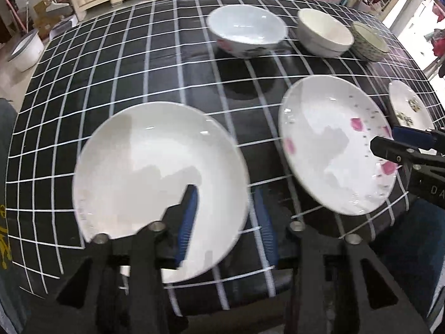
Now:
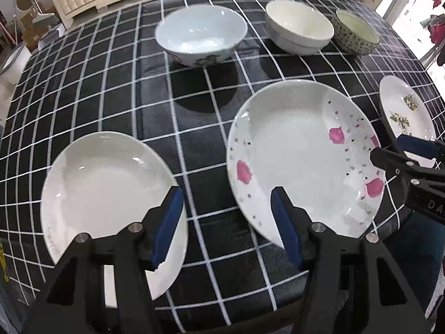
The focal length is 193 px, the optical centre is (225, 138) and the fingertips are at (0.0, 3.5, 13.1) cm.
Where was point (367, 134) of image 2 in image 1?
[380, 124]
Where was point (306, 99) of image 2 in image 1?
[333, 92]
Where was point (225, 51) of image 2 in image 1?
[272, 45]
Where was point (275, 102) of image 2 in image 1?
[311, 91]
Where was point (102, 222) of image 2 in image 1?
[149, 195]
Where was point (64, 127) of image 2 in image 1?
[101, 102]
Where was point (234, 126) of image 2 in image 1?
[284, 106]
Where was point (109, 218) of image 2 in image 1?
[159, 190]
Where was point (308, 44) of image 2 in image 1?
[334, 48]
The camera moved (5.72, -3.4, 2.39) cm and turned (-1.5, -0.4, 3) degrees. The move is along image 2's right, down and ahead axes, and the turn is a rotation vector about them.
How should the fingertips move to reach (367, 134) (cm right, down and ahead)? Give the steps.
Same point in image 1: (380, 124)
Lens distortion: too large to triangulate
Estimated depth ≈ 19.4 cm
Right of the camera ≈ 17.7 cm
Down from the camera ≈ -0.6 cm
Offset = (right, down, depth) - fingertips = (17.7, -0.6, 19.4) - (0.0, 3.5, 13.1) = (17.7, -4.1, 6.3) cm
Is that point where the fingertips would close? no
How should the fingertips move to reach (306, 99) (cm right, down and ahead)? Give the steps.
Same point in image 1: (333, 92)
Lens distortion: too large to triangulate
Estimated depth ≈ 21.7 cm
Right of the camera ≈ 9.8 cm
Down from the camera ≈ -4.8 cm
Offset = (right, down, depth) - fingertips = (9.8, -4.8, 21.7) - (0.0, 3.5, 13.1) = (9.8, -8.3, 8.6) cm
Is that point where the fingertips would close? no
